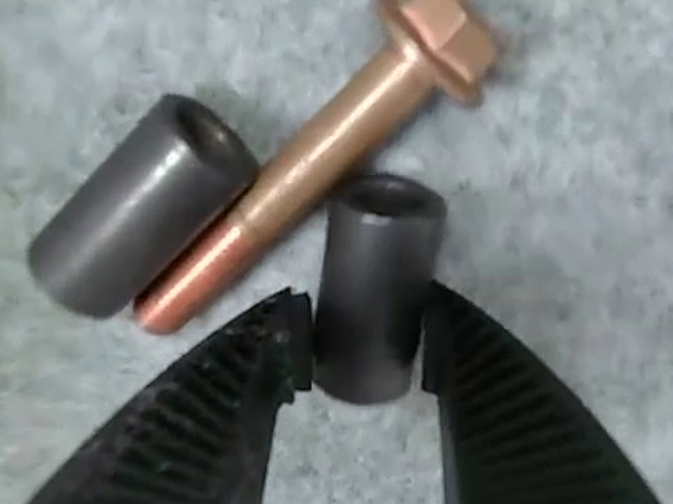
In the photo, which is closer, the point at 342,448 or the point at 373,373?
the point at 373,373

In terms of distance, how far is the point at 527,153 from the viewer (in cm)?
11.1

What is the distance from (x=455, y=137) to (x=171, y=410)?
5.7 centimetres

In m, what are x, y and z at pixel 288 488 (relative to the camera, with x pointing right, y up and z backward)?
(-0.009, -0.047, -0.147)

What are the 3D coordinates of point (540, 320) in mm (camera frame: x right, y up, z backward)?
(35, -12, -125)

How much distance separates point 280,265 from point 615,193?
56 millimetres

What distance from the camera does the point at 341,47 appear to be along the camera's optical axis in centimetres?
10.6

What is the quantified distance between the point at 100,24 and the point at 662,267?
0.314ft

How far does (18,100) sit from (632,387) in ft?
0.371

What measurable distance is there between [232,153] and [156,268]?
2.1 centimetres

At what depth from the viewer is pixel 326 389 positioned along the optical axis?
0.123 m

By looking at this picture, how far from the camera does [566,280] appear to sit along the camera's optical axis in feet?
0.396

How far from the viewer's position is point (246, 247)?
11.5 cm

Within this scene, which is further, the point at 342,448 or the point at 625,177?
the point at 342,448

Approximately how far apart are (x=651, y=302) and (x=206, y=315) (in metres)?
0.076

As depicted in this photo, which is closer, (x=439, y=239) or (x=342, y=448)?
(x=439, y=239)

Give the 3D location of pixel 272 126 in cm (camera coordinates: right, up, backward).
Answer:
(-1.0, 2.0, -11.2)

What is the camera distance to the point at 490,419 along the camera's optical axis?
9.7 centimetres

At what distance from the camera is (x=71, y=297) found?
0.363ft

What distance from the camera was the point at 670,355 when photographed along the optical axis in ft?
0.413

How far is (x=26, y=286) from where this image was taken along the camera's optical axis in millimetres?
129
